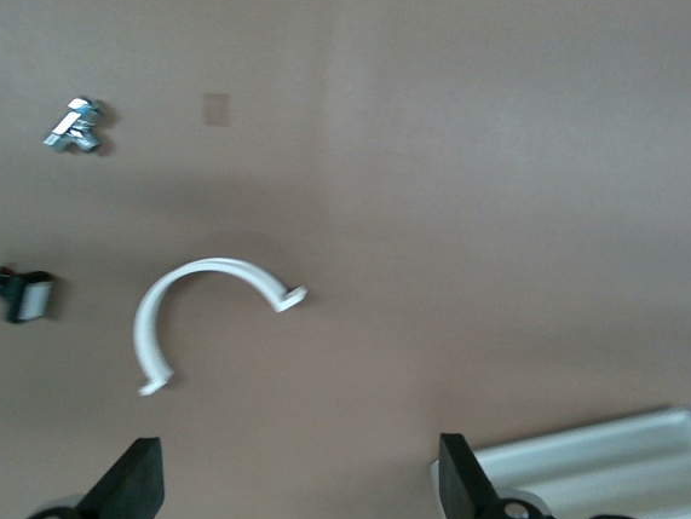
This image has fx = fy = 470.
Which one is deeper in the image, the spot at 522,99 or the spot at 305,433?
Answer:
The spot at 305,433
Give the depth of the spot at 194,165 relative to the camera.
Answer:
44.9cm
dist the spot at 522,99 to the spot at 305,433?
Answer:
40.4cm
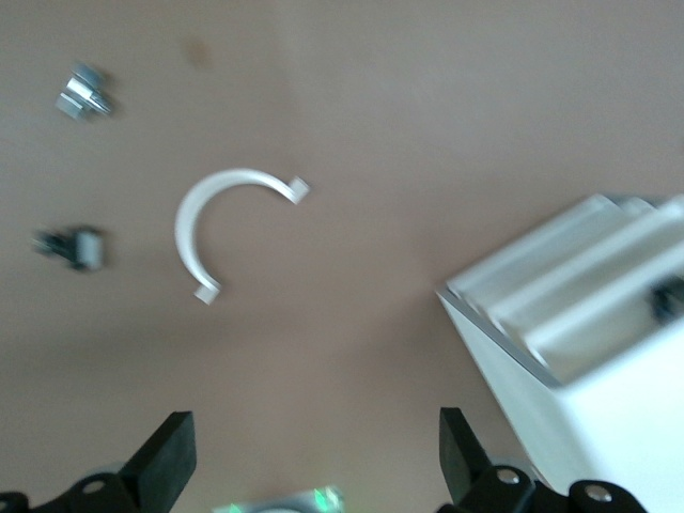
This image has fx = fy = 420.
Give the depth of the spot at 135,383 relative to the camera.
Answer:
56.0cm
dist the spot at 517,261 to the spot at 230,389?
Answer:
43.8cm
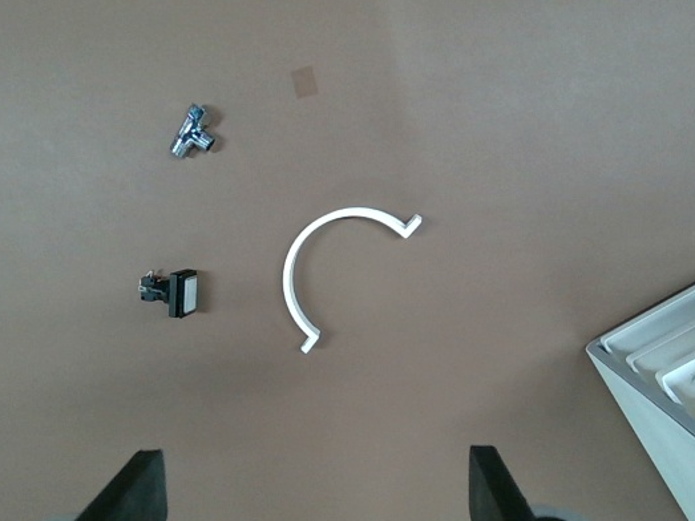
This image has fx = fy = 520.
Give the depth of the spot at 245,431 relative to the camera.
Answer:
61.9cm
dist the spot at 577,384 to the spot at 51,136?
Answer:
66.2cm
